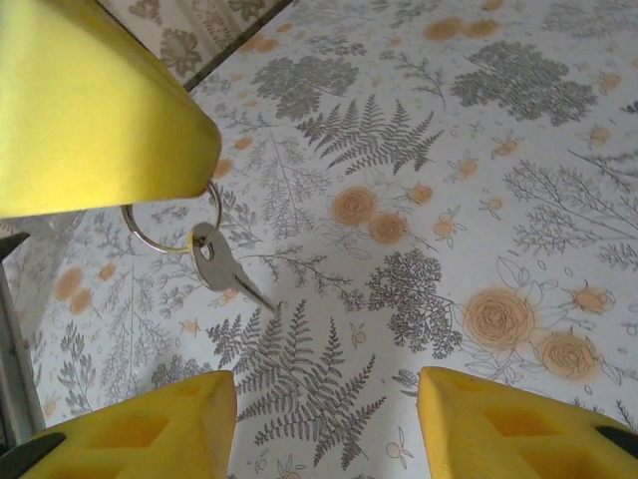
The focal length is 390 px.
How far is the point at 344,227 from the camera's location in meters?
0.330

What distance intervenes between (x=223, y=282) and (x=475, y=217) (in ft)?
0.797

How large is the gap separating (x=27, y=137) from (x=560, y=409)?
98mm

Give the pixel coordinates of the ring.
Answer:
[169,228]

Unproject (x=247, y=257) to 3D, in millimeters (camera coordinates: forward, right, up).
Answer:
(351, -67, -17)

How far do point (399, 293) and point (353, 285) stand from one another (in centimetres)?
3.6

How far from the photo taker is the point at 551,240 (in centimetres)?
26.1

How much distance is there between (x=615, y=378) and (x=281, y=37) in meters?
0.532

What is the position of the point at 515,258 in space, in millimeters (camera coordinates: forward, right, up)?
(264, 132, -13)

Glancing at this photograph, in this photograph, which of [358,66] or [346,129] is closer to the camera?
[346,129]

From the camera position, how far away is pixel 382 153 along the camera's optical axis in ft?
1.175

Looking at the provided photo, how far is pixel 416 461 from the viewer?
224 mm

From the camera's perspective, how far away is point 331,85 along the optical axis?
0.440 m

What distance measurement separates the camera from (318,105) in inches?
16.91

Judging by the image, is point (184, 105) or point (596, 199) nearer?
point (184, 105)

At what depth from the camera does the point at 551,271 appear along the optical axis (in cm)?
25.1

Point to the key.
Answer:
(221, 263)

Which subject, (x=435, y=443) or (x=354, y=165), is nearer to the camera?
(x=435, y=443)

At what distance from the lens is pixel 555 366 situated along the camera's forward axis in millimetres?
223
